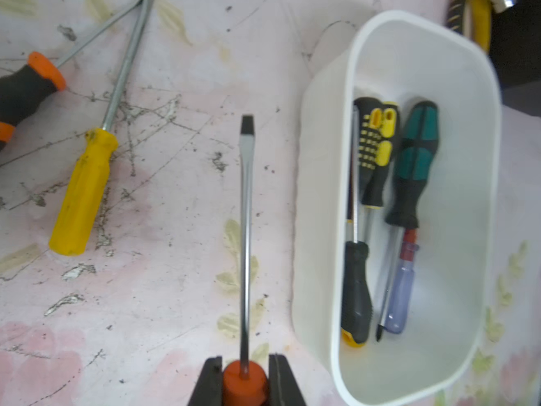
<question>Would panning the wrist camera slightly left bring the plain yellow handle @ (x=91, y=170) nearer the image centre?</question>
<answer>yes</answer>
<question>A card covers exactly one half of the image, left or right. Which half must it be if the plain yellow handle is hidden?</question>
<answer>left</answer>
